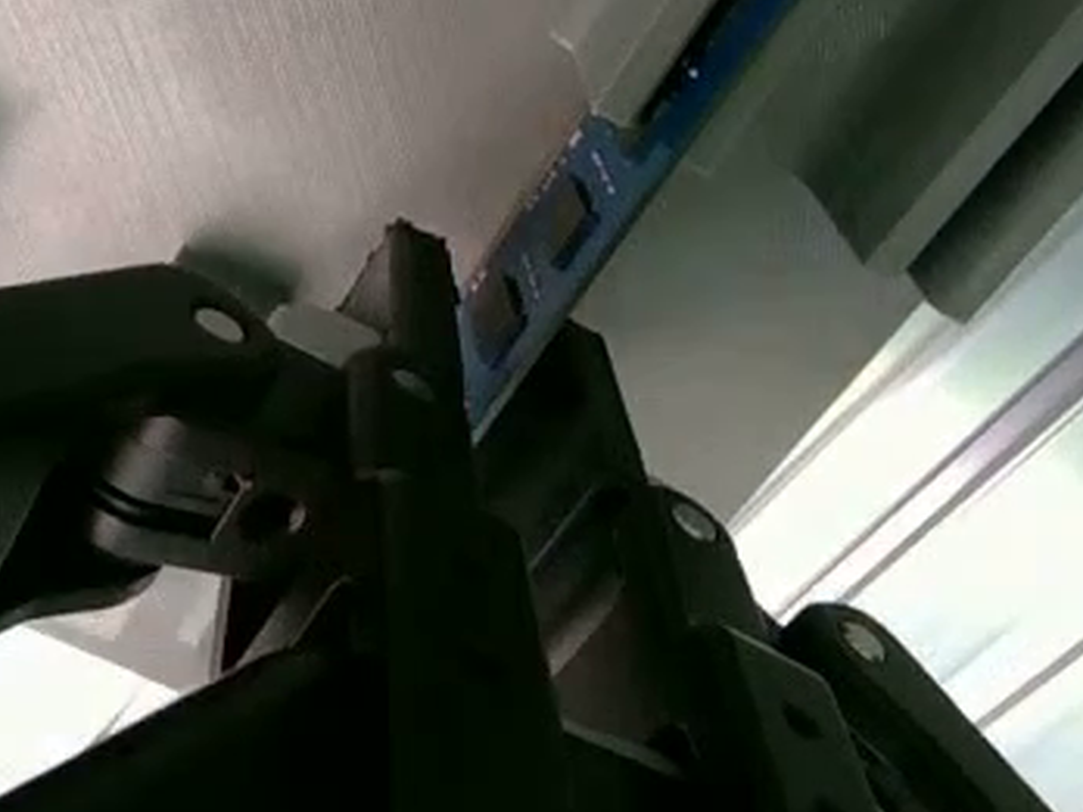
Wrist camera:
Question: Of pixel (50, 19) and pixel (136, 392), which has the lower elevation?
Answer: Pixel (50, 19) is lower.

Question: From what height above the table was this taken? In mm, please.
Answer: The camera is at 150 mm.

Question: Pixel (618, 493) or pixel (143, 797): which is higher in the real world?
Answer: Pixel (143, 797) is higher.

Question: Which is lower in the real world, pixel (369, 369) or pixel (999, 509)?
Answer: Pixel (999, 509) is lower.

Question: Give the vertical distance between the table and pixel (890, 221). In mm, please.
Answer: Its height is 24 mm.

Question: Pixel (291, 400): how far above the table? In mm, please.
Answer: Its height is 53 mm.

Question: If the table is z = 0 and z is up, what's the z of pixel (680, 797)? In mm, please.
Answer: It's 88 mm up.

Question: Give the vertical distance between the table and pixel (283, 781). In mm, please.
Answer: It's 98 mm up.

